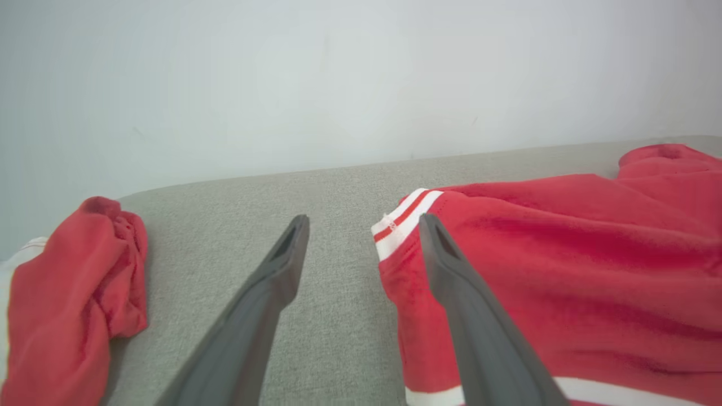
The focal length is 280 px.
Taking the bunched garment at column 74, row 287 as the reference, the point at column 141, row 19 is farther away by 20.9 cm.
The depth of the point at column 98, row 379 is 14.4 cm.
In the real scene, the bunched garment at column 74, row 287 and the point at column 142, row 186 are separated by 42.7 cm, point to point.
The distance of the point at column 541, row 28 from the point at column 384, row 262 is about 55.1 cm.
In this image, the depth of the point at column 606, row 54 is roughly 48.4 cm.
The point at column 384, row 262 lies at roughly 14.0 cm from the camera.
